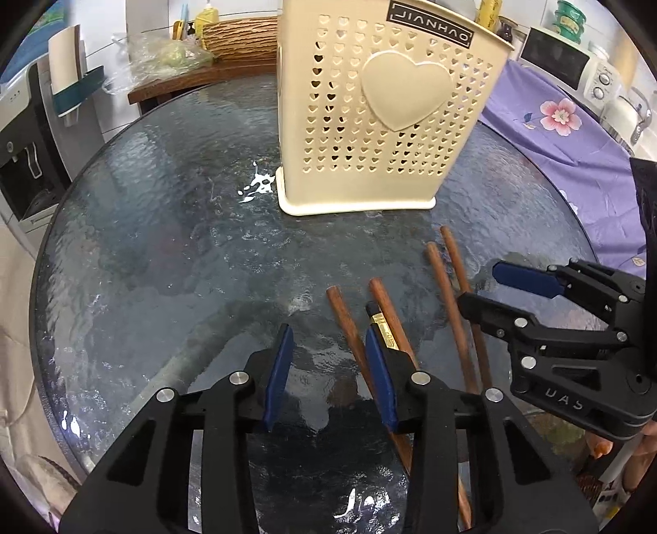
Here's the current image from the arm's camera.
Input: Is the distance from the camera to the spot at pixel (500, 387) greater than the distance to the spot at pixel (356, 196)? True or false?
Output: False.
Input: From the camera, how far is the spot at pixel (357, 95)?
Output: 4.3 inches.
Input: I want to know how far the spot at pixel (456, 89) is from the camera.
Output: 4.3 inches.
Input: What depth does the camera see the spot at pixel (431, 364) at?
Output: 5.1 inches.
